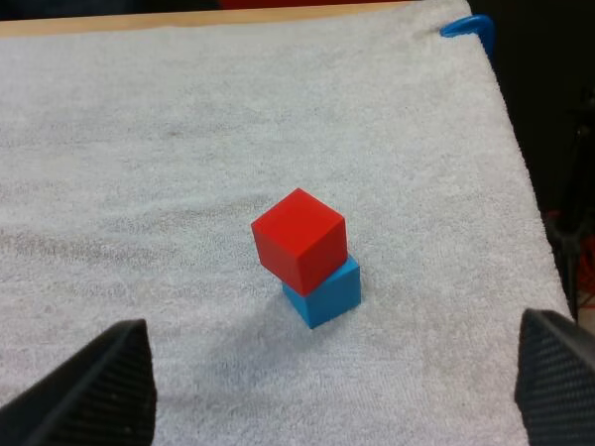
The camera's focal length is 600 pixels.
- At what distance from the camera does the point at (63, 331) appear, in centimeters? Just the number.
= 38.5
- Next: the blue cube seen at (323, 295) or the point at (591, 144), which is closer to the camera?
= blue cube seen at (323, 295)
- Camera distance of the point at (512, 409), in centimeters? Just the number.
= 33.0
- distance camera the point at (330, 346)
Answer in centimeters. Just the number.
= 36.5
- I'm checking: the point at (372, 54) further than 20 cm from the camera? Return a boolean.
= true
